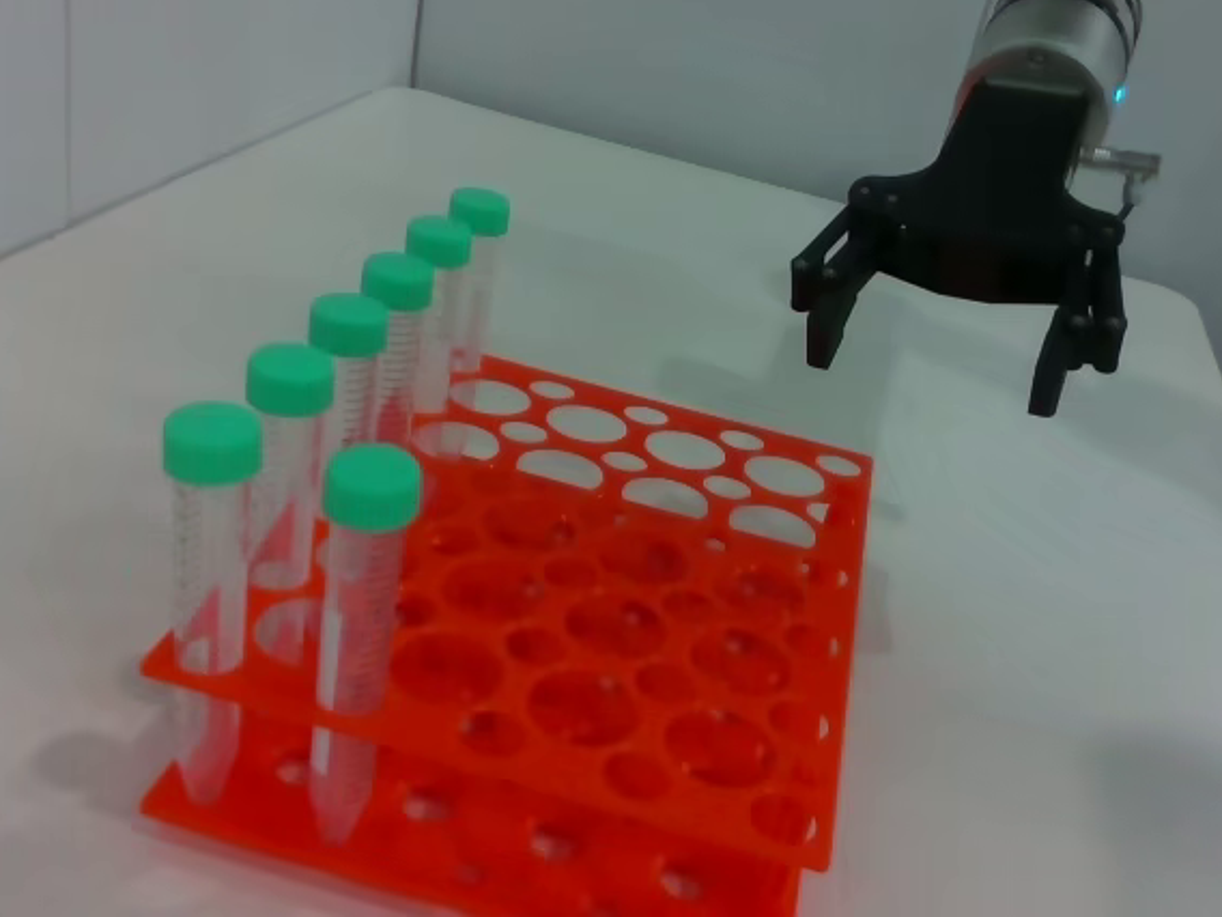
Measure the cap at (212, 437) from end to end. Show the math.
Physical span ≈ 1.9 cm
Endpoints: (212, 403), (212, 485)
Span in pixels = 485 - 403 = 82 px
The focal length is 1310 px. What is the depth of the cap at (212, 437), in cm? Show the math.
Distance from the camera = focal length * physical span / span in pixels = 1310 * 1.9 / 82 = 30.4 cm
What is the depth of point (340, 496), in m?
0.286
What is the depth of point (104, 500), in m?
0.455
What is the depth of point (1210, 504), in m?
0.638
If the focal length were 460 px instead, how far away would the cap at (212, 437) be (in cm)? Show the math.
Distance from the camera = focal length * physical span / span in pixels = 460 * 1.9 / 82 = 10.7 cm
